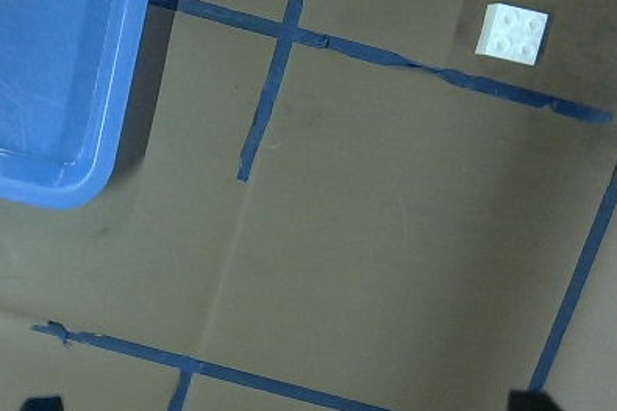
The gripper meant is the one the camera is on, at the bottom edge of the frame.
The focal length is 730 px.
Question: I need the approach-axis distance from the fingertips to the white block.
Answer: 294 millimetres

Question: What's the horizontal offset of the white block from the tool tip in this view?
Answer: right by 159 millimetres

